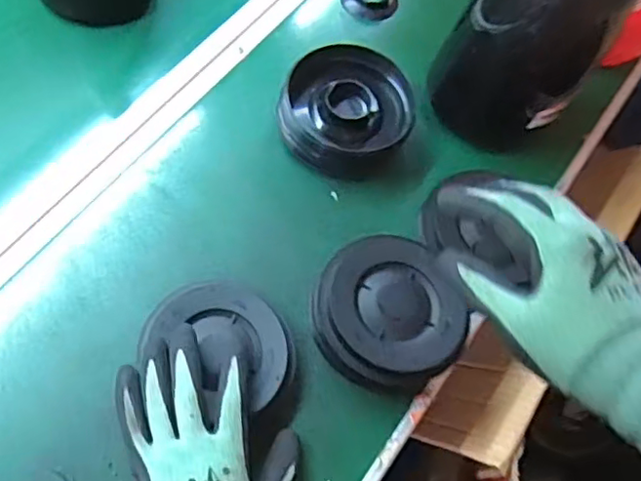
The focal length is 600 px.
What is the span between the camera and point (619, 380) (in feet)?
0.982

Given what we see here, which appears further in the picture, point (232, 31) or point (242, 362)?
point (232, 31)

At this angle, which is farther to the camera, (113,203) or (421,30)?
(421,30)

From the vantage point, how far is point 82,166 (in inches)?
21.36

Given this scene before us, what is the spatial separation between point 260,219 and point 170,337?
15.5 centimetres

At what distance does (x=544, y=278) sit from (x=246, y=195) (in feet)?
0.988

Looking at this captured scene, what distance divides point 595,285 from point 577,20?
0.987 feet

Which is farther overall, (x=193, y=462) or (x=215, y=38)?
(x=215, y=38)

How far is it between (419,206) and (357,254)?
0.330 feet

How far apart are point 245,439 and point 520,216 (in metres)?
0.234

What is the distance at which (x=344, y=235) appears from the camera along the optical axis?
1.810 feet

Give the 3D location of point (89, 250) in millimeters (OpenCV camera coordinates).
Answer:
(-202, 8, 506)

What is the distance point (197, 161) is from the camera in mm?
562

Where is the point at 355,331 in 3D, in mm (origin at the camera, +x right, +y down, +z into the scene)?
(25, 70, 471)

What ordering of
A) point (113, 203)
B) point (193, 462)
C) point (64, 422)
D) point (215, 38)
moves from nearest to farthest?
point (193, 462) < point (64, 422) < point (113, 203) < point (215, 38)

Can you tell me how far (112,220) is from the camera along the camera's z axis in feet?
1.714

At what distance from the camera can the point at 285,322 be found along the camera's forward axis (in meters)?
0.493

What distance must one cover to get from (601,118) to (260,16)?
37.1cm

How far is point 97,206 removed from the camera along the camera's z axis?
527 mm

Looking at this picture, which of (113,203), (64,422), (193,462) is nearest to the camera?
(193,462)

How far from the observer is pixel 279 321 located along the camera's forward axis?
48.8 cm

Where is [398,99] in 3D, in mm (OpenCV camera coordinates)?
(72, -135, 592)

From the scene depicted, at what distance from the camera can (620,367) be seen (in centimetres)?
30.0
